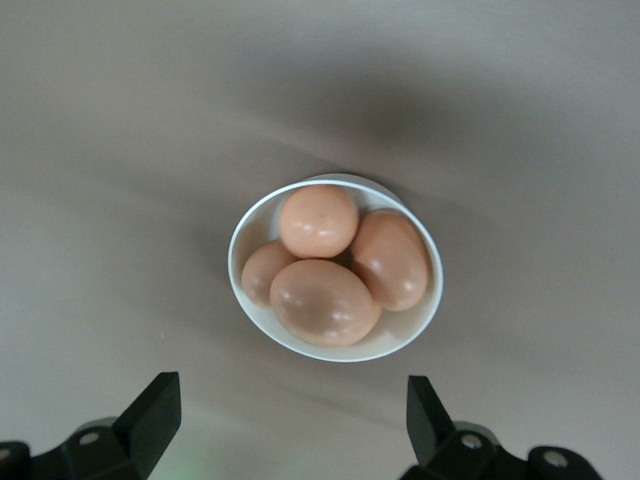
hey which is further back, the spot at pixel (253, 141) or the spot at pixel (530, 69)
the spot at pixel (253, 141)

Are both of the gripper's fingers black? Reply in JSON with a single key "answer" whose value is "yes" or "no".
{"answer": "yes"}

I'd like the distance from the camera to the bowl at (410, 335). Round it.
22 centimeters

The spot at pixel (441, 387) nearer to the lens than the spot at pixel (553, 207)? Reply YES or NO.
NO

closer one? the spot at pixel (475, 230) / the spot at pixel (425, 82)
the spot at pixel (425, 82)

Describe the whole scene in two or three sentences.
A white bowl holding several brown, egg-shaped objects sits on a plain greyish surface, seen from above. Two black gripper fingers reach in from the bottom edge of the picture, and soft shadows fall across the surface around the bowl.

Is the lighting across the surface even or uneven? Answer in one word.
Uneven

